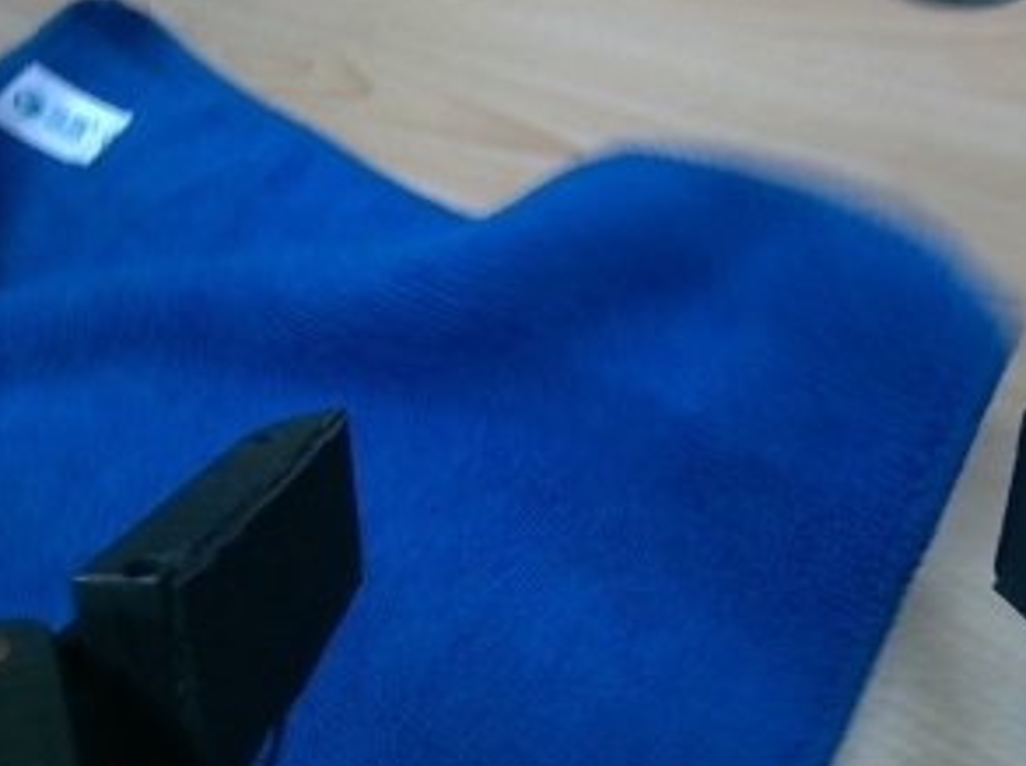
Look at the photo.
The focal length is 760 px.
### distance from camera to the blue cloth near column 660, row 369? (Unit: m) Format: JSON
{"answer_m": 0.155}

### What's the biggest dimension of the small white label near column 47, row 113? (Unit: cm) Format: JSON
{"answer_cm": 3.4}

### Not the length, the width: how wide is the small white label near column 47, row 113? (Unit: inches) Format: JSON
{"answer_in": 0.9}

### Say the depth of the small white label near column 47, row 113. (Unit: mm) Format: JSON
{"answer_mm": 225}

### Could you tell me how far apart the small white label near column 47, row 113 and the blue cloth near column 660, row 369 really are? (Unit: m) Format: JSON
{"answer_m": 0.207}

